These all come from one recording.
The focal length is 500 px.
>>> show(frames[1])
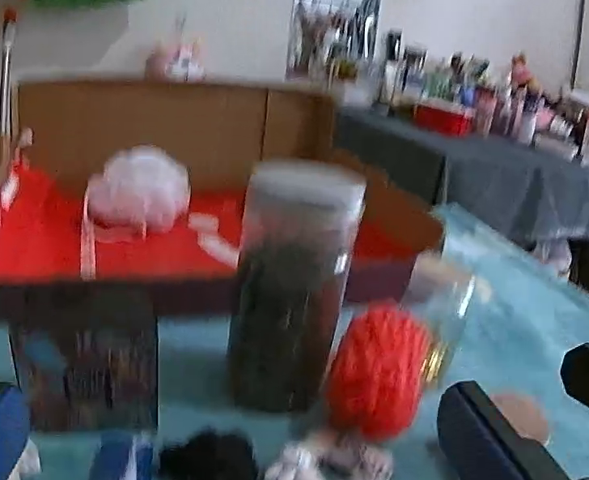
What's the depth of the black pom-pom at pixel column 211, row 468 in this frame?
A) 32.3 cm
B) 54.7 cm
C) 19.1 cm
C
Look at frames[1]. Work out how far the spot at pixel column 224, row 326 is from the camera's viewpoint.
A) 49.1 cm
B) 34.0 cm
B
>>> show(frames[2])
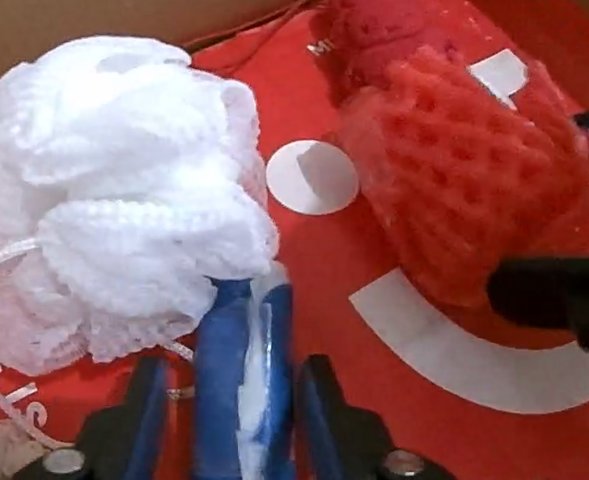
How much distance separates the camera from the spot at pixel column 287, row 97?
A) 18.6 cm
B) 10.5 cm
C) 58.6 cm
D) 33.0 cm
A
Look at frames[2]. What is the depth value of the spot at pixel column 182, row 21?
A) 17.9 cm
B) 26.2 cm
A
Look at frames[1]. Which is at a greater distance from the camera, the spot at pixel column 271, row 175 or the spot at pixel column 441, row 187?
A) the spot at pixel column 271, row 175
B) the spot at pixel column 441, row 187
B
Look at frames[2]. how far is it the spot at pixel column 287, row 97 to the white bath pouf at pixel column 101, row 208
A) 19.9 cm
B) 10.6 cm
B
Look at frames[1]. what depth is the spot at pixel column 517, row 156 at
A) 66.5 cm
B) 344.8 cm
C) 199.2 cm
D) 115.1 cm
D
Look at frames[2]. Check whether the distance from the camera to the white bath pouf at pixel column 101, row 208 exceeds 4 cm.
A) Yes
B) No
A
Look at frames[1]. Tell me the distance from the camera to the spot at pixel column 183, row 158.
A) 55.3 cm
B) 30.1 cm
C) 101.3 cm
A
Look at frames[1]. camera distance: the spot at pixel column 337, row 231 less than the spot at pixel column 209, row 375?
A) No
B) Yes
B
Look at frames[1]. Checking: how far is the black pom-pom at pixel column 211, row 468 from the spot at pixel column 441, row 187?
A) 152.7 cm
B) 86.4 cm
B
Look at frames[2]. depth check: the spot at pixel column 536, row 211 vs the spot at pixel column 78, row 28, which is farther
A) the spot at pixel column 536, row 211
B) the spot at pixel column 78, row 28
B
